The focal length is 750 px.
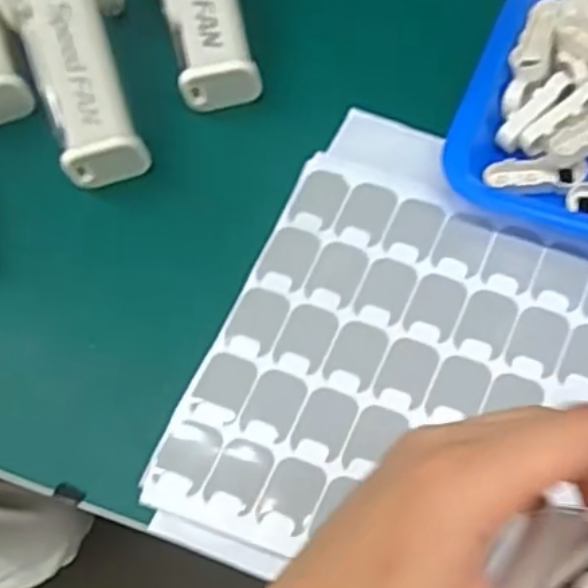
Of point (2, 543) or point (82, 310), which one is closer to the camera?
point (82, 310)

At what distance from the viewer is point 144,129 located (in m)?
0.46

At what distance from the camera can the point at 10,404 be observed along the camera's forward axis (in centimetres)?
39.4

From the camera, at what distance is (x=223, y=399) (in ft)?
1.22

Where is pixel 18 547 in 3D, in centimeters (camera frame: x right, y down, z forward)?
(-26.2, 24.8, 76.3)

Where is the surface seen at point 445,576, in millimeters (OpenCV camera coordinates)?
(37, 69, 173)

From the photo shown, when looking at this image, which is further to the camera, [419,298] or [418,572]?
[419,298]

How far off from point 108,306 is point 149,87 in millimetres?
129

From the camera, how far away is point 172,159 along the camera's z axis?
0.45 m

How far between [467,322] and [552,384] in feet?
0.17

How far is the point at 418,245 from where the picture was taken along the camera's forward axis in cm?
38.5

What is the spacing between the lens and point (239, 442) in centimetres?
35.8

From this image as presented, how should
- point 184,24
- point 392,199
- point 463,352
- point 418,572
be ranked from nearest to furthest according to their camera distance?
point 418,572 → point 463,352 → point 392,199 → point 184,24

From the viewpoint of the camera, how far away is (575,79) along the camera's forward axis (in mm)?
394

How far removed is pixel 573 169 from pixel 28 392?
0.29 metres

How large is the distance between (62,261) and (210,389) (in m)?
0.12

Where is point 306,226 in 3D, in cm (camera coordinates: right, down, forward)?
(0.9, -3.3, 40.4)

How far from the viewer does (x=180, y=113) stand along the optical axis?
461mm

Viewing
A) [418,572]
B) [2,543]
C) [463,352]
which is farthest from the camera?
[2,543]

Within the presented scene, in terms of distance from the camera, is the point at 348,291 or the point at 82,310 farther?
the point at 82,310

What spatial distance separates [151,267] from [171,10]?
13.4 centimetres

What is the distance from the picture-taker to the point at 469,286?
14.50 inches

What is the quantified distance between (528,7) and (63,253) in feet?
0.91
